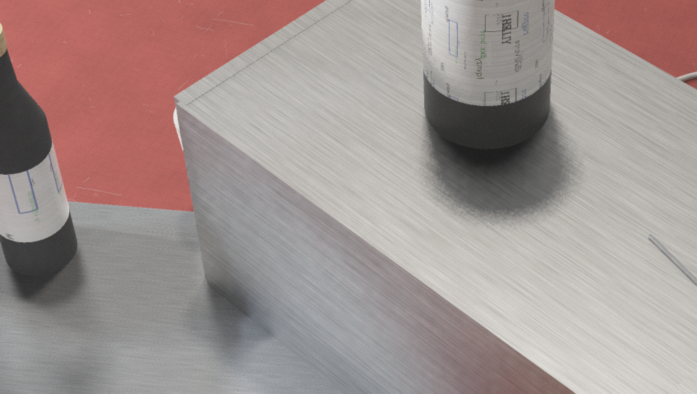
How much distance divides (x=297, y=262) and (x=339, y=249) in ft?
0.225

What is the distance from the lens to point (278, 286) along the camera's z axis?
121.5 cm

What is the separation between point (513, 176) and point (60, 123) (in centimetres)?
51.3

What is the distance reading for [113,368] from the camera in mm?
1260

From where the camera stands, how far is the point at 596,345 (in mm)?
1001

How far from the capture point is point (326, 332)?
1195mm

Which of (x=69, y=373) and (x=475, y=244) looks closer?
(x=475, y=244)

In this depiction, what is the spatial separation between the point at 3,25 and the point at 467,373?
27.57 inches

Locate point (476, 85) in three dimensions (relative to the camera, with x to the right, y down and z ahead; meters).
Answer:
(0.084, -0.074, 1.088)

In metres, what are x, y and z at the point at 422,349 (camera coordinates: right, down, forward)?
(0.049, 0.101, 1.095)

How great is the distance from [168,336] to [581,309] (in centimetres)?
38.5

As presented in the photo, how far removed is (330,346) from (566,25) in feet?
0.963

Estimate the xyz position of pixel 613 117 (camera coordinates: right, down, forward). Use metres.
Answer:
(0.184, -0.055, 1.143)

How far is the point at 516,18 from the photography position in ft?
3.445

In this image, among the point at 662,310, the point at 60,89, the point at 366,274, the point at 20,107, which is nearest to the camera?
the point at 662,310

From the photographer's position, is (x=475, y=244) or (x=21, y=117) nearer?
(x=475, y=244)

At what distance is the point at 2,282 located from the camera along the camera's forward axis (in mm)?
1329

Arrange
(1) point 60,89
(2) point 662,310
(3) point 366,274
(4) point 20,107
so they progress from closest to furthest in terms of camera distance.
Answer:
1. (2) point 662,310
2. (3) point 366,274
3. (4) point 20,107
4. (1) point 60,89

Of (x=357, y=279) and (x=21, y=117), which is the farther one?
(x=21, y=117)

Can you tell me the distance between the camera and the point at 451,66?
3.563 feet

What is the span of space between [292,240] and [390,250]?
0.111 meters

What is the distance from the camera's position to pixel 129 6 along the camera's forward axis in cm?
157.5

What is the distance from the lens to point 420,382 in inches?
44.25
